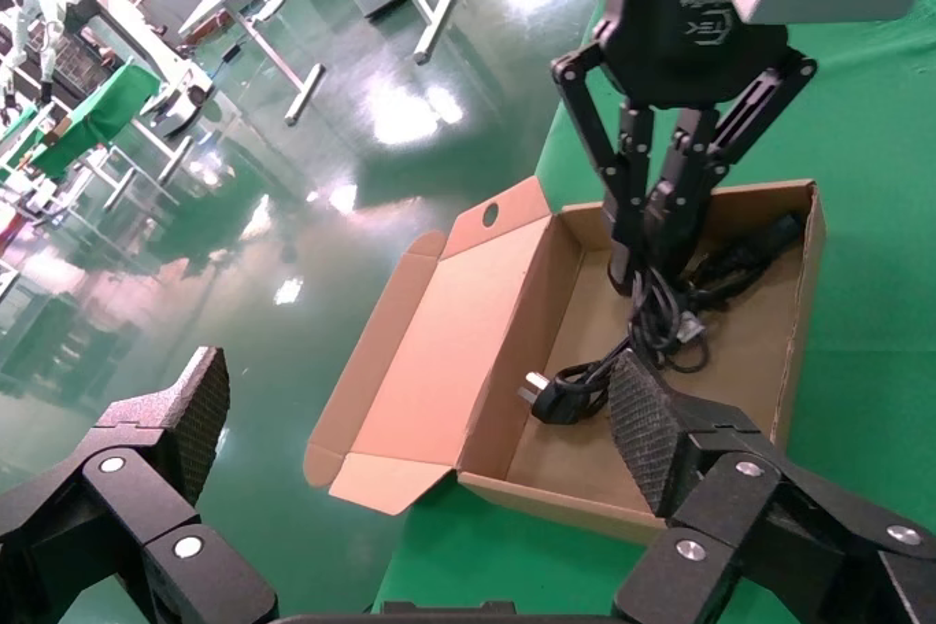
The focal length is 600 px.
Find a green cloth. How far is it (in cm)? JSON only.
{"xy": [104, 113], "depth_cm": 398.9}
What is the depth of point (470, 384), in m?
0.466
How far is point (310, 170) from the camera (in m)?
2.881
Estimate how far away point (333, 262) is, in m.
2.284
